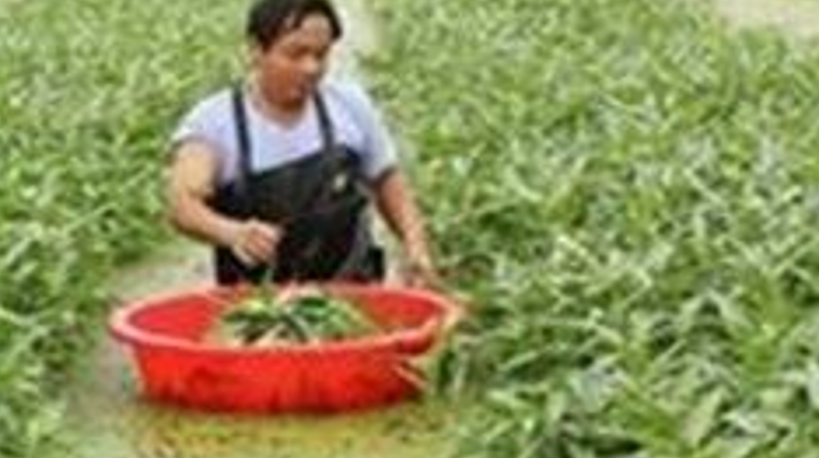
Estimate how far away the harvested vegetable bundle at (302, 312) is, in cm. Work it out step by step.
Endpoints: (218, 319), (371, 320)
Physical size ≈ 32.9 cm
Apparent size = √((371 − 218)² + (320 − 319)²) = 153 px
Focal length ≈ 2240 px
Depth = focal length × physical size / apparent size = 2240 × 32.9 / 153 = 481.7 cm
